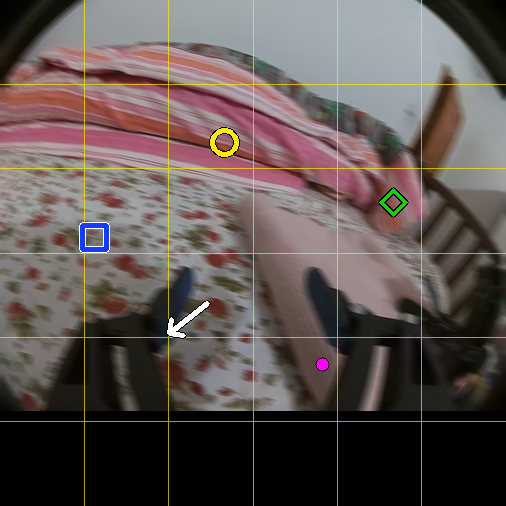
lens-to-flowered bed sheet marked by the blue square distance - 6 inches
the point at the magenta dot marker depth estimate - 4 inches
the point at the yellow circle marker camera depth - 15 inches
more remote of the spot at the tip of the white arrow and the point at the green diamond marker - The point at the green diamond marker
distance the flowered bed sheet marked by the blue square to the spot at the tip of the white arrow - 6 inches
